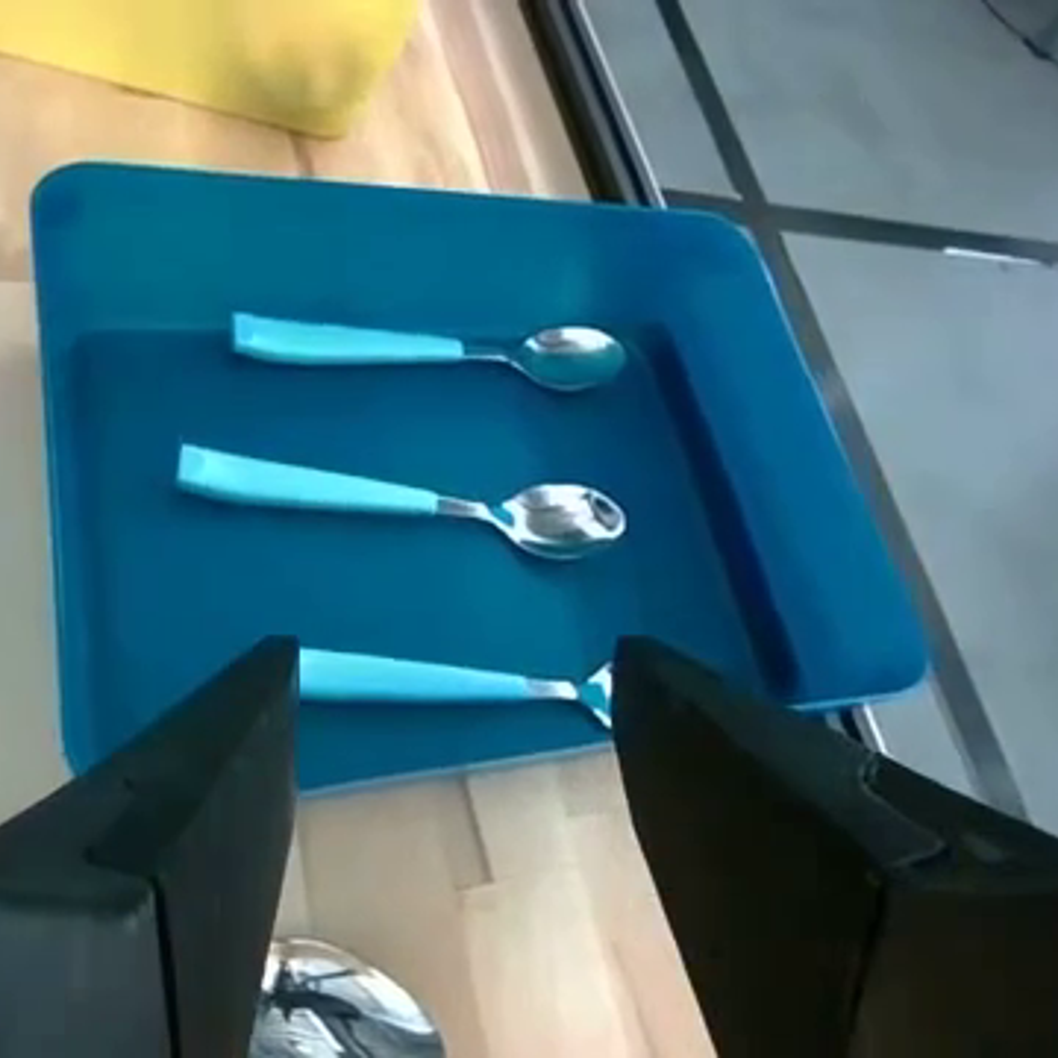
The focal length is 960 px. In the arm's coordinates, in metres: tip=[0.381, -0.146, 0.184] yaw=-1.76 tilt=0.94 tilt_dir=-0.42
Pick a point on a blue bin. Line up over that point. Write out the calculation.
Blue bin: pixel (116, 677)
Where the gripper would land: (232, 924)
Gap right in the image ≈ -0.040 m
Gap up in the image ≈ 0.066 m
Image right, in the arm's axes = (cos(yaw), sin(yaw)) = (cos(-1.76), sin(-1.76)) = (-0.188, -0.982)
Image up, in the arm's axes = (-sin(yaw), cos(yaw)) = (0.982, -0.188)
Move = gap right * image right + gap up * image up = -0.040 * (-0.188, -0.982) + 0.066 * (0.982, -0.188) = (0.072, 0.027) m
Goal = tip + move = (0.381, -0.146) + (0.072, 0.027) = (0.453, -0.119) m
Distance to move = sqrt(0.072^2 + 0.027^2) = 0.077 m
Lined up before moving (within 0.02 m)? 0.077 >= 0.02, so no
